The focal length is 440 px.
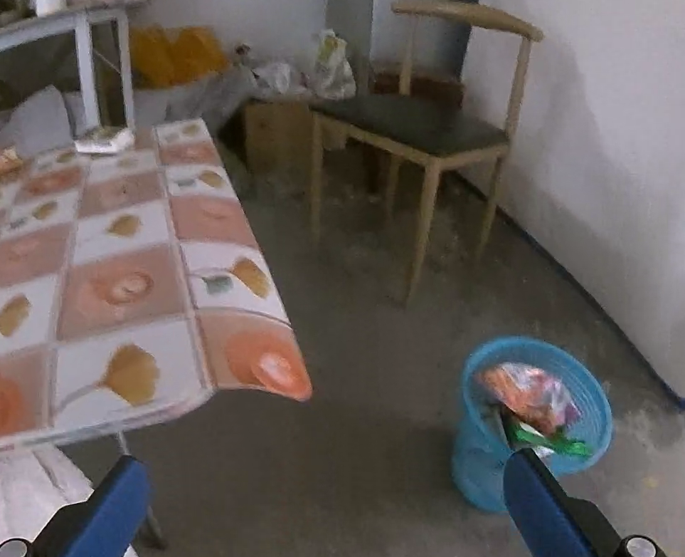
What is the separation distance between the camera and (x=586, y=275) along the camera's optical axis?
3.835 ft

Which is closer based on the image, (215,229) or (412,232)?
(215,229)

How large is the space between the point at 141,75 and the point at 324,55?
81.3cm

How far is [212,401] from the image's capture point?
791 millimetres

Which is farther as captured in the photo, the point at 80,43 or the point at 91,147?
the point at 80,43

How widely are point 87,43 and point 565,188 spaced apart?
1.370 metres

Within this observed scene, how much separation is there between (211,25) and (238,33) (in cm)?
14.6

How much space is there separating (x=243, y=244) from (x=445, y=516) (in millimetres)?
554

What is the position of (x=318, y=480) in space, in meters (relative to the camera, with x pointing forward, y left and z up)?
(0.676, 0.039, -0.335)

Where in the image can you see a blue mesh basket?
(478, 458)

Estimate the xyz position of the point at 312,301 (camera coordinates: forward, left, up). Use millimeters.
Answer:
(1053, 72, -55)

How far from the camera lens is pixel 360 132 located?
36.95 inches

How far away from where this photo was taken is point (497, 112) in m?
1.492

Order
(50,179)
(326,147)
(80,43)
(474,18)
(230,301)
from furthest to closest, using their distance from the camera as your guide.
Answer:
(326,147) → (474,18) → (80,43) → (50,179) → (230,301)

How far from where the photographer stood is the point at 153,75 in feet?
5.233

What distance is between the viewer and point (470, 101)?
5.378 ft

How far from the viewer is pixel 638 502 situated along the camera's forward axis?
63.8cm

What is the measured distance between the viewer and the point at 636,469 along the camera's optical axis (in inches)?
27.71
